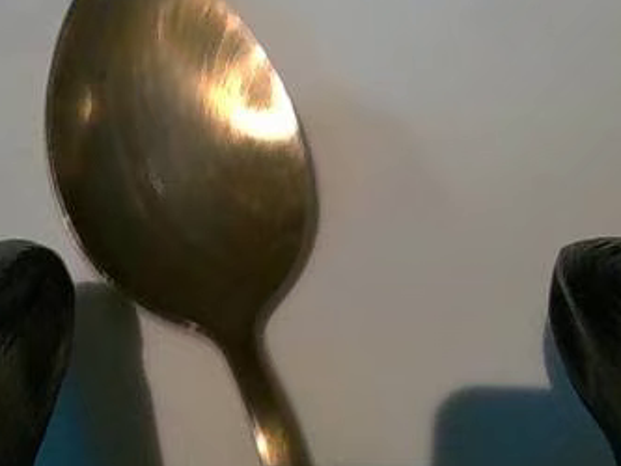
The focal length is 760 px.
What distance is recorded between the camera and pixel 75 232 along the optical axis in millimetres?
112

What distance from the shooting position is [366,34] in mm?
144

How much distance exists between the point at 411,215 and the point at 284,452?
44mm

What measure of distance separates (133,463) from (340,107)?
0.225 ft

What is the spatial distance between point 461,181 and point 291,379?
0.157ft

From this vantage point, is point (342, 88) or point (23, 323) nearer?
point (23, 323)

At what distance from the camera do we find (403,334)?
4.65 inches

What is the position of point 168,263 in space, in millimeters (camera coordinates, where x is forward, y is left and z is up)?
(113, 21, -5)

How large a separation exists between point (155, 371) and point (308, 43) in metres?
0.066

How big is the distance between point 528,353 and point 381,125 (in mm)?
45

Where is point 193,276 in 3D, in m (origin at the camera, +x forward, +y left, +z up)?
(0.113, 0.018, -0.007)

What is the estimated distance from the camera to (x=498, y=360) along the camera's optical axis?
12.0cm

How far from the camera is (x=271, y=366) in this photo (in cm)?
11.1

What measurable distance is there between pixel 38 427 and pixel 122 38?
0.067 m

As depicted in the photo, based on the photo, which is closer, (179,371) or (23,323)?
(23,323)

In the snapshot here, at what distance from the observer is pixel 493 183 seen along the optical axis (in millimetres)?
136

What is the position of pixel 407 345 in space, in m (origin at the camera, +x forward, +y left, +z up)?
(0.117, -0.015, -0.017)

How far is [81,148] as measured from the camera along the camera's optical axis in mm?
116

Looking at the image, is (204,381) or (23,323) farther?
(204,381)

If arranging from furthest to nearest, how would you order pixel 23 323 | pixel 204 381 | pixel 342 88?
1. pixel 342 88
2. pixel 204 381
3. pixel 23 323

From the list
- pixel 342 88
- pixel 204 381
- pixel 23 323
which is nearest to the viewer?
pixel 23 323

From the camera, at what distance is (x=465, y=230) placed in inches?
5.09

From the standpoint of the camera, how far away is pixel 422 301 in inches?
4.77
